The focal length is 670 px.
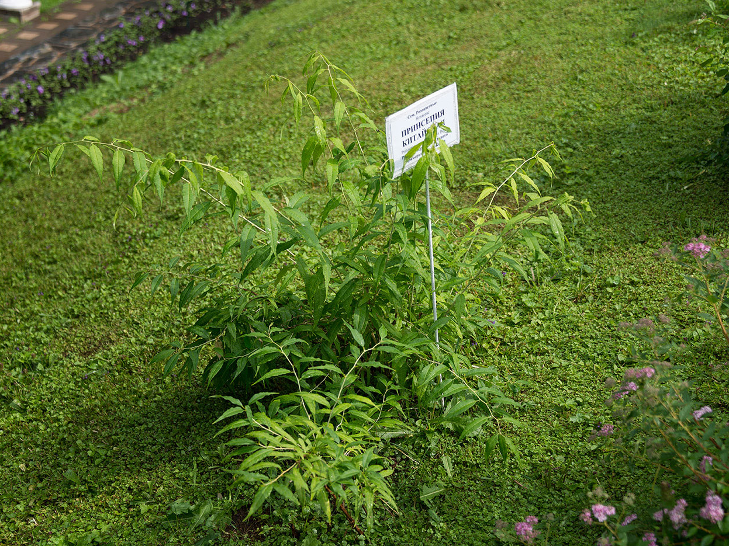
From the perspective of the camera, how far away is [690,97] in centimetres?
485

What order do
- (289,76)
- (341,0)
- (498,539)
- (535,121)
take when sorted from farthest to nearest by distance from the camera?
1. (341,0)
2. (289,76)
3. (535,121)
4. (498,539)

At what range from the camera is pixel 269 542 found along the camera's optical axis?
2560 millimetres

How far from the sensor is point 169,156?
2.29 m

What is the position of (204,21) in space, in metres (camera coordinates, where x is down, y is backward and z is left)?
(-3.02, -7.92, 1.91)

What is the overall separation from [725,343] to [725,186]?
1379mm

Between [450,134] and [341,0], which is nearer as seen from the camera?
[450,134]

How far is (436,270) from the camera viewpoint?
286cm

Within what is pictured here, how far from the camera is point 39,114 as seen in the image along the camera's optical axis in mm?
6384

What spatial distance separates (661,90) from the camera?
16.4 feet

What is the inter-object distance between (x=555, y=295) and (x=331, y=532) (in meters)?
1.78

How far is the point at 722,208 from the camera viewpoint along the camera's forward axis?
12.7 ft

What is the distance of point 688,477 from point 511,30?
5234mm

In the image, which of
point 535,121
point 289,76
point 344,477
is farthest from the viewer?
point 289,76

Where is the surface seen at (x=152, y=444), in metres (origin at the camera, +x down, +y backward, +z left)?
(0.80, -3.06, 0.98)

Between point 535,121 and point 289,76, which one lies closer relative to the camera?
point 535,121

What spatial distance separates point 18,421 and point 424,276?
221cm

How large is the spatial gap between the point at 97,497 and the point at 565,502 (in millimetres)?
1937

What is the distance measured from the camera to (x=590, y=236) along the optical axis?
154 inches

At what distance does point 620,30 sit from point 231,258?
4.14 metres

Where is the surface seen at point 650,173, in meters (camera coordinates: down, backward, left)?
(-0.64, -4.27, -1.82)

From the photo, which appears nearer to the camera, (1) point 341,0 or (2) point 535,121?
(2) point 535,121

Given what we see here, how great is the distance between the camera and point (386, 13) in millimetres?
7170
